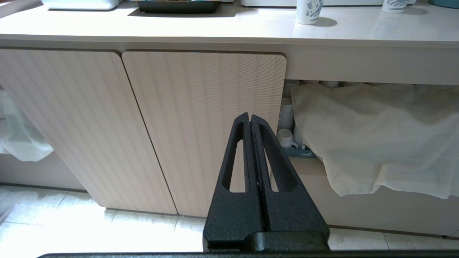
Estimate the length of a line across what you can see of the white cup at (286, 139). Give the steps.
True size ≈ 8.1 cm
Endpoints: (281, 129), (291, 148)
Size in the image = √((291 - 281)² + (148 - 129)²) = 21 px
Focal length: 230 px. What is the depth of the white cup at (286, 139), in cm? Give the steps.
Depth = focal length · true size / size in the image = 230 · 8.1 / 21 = 88.7 cm
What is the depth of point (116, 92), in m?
0.661
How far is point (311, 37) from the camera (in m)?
0.514
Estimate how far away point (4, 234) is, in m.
1.150
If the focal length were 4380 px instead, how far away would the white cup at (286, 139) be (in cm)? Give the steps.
Depth = focal length · true size / size in the image = 4380 · 8.1 / 21 = 1689.4 cm
